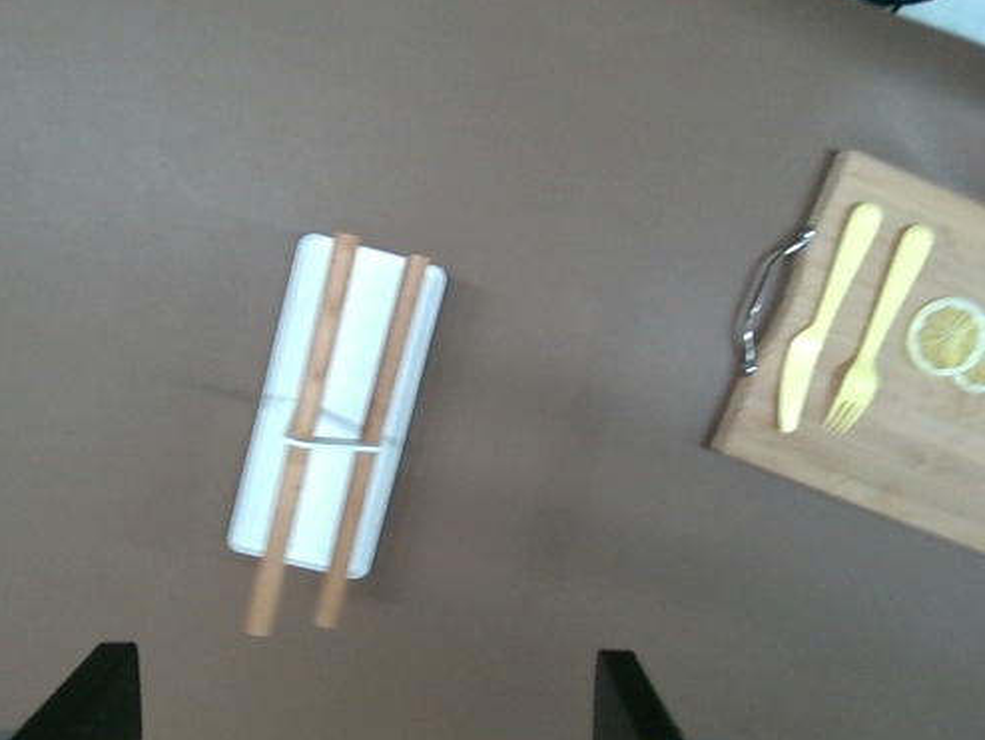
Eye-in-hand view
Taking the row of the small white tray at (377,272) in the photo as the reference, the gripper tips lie below it.
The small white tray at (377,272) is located 42.3 centimeters from the end effector's fingertips.
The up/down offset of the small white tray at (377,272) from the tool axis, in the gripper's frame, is 12.0 centimeters up.
